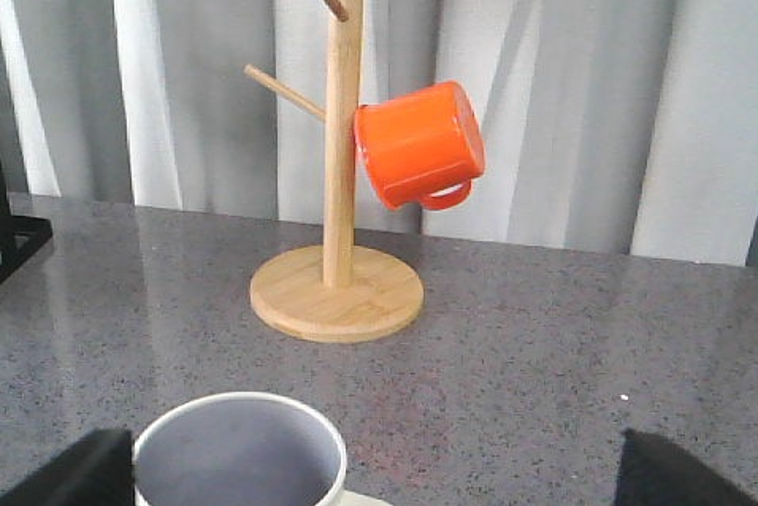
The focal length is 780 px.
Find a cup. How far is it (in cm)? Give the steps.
Location: (417, 141)
Edges: (365, 168), (480, 134)
Size in pixels = √((480 - 365)² + (168 - 134)²) = 120 px
Actual size ≈ 8.2 cm
Depth = focal length · actual size / size in pixels = 780 · 8.2 / 120 = 53.3 cm
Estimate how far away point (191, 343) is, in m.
0.538
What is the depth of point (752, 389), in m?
0.519
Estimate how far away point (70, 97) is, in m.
0.704
